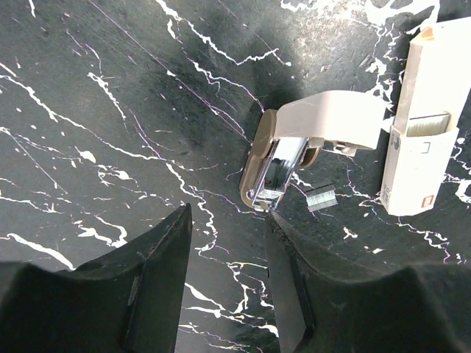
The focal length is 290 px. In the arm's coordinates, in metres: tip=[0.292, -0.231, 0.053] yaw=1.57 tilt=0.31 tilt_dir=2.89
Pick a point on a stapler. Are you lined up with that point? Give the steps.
Stapler: at (337, 121)
Going straight down, the gripper lands at: (222, 177)
Gap right in the image ≈ 0.032 m
Gap up in the image ≈ 0.063 m
Image right, in the arm's axes = (cos(yaw), sin(yaw)) = (cos(1.57), sin(1.57)) = (0.001, 1.000)
Image up, in the arm's axes = (-sin(yaw), cos(yaw)) = (-1.000, 0.001)
Move = gap right × image right + gap up × image up = 0.032 × (0.001, 1.000) + 0.063 × (-1.000, 0.001) = (-0.063, 0.032) m
New position = tip + move = (0.292, -0.231) + (-0.063, 0.032) = (0.229, -0.199) m
Distance to move = √((-0.063)² + 0.032²) = 0.071 m
Lined up (within 0.02 m)? 0.071 ≥ 0.02, so no
